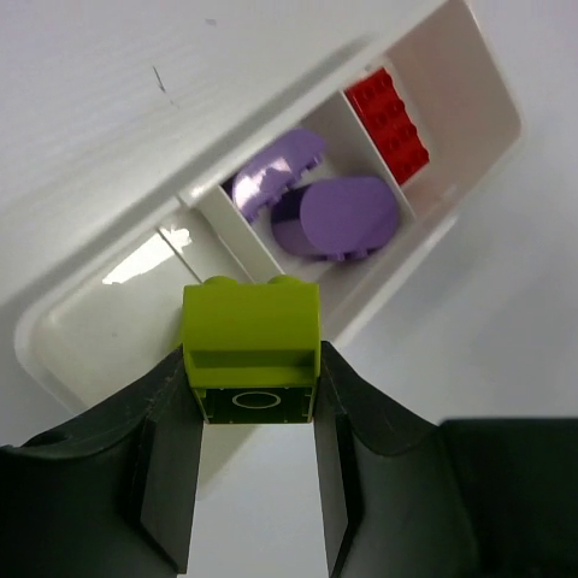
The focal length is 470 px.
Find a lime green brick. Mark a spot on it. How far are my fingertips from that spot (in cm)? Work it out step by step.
Where the fingertips would meet: at (258, 348), depth ≈ 14.9 cm
Lime green brick: at (249, 336), depth ≈ 11.1 cm
Ahead = object depth - fingertip depth = 11.1 - 14.9 = -3.8 cm
Right of the fingertips ≈ 0.0 cm
Down from the fingertips ≈ -0.7 cm
Distance = sqrt(ahead^2 + right^2 + down^2) = sqrt((-3.8)^2 + 0.0^2 + (-0.7)^2) = 3.9 cm
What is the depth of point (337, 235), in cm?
24.2
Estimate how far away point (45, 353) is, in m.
0.207
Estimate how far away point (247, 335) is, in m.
0.111
